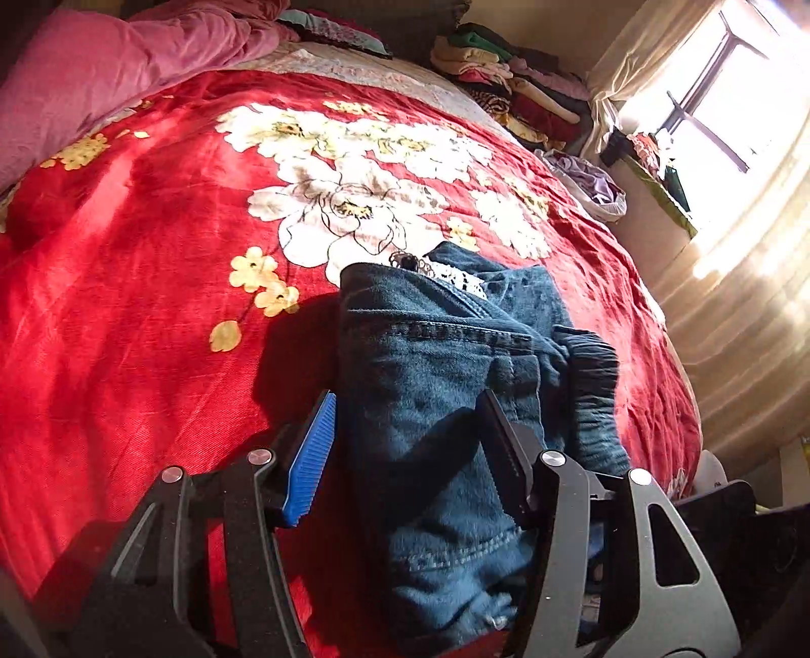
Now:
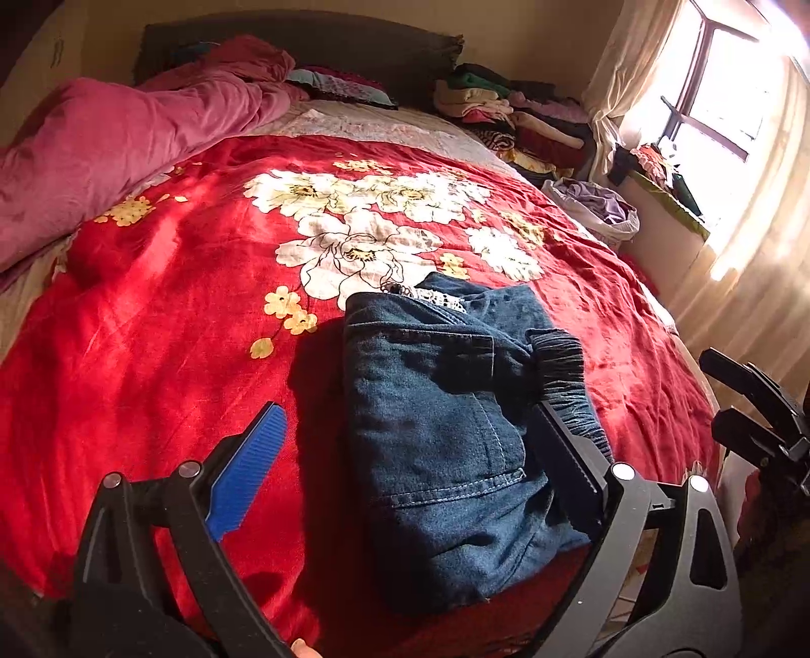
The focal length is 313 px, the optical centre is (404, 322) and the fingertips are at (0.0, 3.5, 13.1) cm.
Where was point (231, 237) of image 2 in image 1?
[194, 179]
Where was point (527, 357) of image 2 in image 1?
[563, 364]
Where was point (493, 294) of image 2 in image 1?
[512, 276]
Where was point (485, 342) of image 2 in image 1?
[524, 343]
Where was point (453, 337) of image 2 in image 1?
[490, 334]
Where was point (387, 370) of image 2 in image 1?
[404, 382]
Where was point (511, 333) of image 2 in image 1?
[532, 327]
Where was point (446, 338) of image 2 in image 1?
[481, 335]
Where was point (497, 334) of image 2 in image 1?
[534, 333]
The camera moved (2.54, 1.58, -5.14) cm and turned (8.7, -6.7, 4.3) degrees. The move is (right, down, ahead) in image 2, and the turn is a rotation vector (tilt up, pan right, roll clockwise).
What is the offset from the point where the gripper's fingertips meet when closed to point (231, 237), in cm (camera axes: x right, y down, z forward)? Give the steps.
Match in image 1: (194, 179)
Lens distortion: too large to triangulate
Depth ~ 24.4 cm
Right of the camera ~ -15.6 cm
Down from the camera ~ -7.7 cm
Offset = (right, down, depth) - fingertips = (-15.6, -7.7, 24.4) - (0.0, 3.5, 13.1) = (-15.6, -11.2, 11.3) cm
Would closing now pinch that exact spot? no
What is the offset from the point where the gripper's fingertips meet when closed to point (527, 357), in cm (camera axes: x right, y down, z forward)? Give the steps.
Match in image 1: (563, 364)
Lens distortion: too large to triangulate
Depth ~ 17.9 cm
Right of the camera ~ 7.5 cm
Down from the camera ~ 2.1 cm
Offset = (right, down, depth) - fingertips = (7.5, 2.1, 17.9) - (0.0, 3.5, 13.1) = (7.5, -1.4, 4.8) cm
Would closing now pinch that exact spot? no
